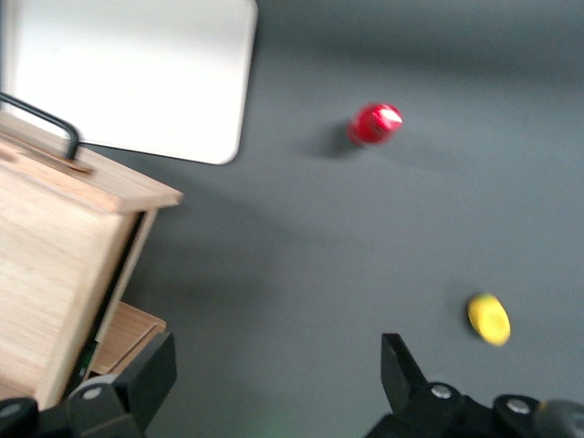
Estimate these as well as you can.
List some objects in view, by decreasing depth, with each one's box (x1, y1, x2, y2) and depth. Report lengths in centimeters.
- yellow oval object: [468, 294, 511, 346], 58.1 cm
- wooden box: [90, 302, 166, 375], 56.7 cm
- white board: [2, 0, 257, 164], 55.9 cm
- red ball: [347, 103, 402, 146], 41.3 cm
- wooden box: [0, 112, 182, 409], 39.1 cm

